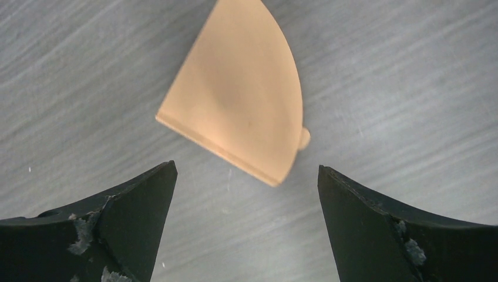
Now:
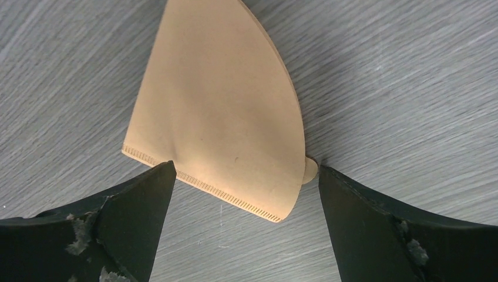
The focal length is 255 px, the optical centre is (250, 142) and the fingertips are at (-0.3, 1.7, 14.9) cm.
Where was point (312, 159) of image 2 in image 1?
[306, 129]
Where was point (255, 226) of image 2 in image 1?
[256, 189]
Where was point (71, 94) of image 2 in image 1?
[124, 66]
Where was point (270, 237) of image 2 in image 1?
[268, 199]
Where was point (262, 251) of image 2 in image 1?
[261, 216]
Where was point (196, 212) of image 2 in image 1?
[207, 177]
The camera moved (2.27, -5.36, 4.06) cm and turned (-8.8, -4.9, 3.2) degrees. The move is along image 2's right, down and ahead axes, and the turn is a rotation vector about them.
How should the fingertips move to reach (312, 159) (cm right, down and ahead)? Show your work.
Same point in image 1: (306, 129)
Lens distortion: small
Without the rotation = (306, 129) rotated by (8.8, 4.9, -3.2) degrees = (329, 84)
Shift in y = 84 - 159 = -75 px
Pixels from centre = 84 - 142 = -58 px
Depth = (focal length · move down - pixels from centre · move ahead) / shift = (255 · (-5.36) - (-58) · 4.06) / (-75) = (-1366.8 - (-235.48)) / (-75) = -1131.32 / (-75) = 15.1 cm
Right of the camera = (x - centre x) · depth / focal length = (312 - 250) · 15.1 / 255 = 3.7 cm
Down from the camera = (y - centre y) · depth / focal length = (159 - 142) · 15.1 / 255 = 1.0 cm
Offset = (right, down, depth) - fingertips = (3.7, 1.0, 15.1) - (-0.3, 1.7, 14.9) = (4.0, -0.7, 0.2) cm
If I closed now, would that point be between the fingertips? maybe
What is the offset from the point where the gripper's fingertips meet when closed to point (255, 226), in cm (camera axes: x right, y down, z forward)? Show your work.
Same point in image 1: (256, 189)
Lens distortion: small
Without the rotation = (256, 189) rotated by (8.8, 4.9, -3.2) degrees = (279, 148)
Shift in y = 148 - 226 = -78 px
Pixels from centre = 148 - 142 = 6 px
Depth = (focal length · move down - pixels from centre · move ahead) / shift = (255 · (-5.36) - 6 · 4.06) / (-78) = (-1366.8 - 24.36) / (-78) = -1391.16 / (-78) = 17.8 cm
Right of the camera = (x - centre x) · depth / focal length = (255 - 250) · 17.8 / 255 = 0.3 cm
Down from the camera = (y - centre y) · depth / focal length = (226 - 142) · 17.8 / 255 = 5.9 cm
Offset = (right, down, depth) - fingertips = (0.3, 5.9, 17.8) - (-0.3, 1.7, 14.9) = (0.6, 4.2, 2.9) cm
If I closed now, would that point be between the fingertips? no
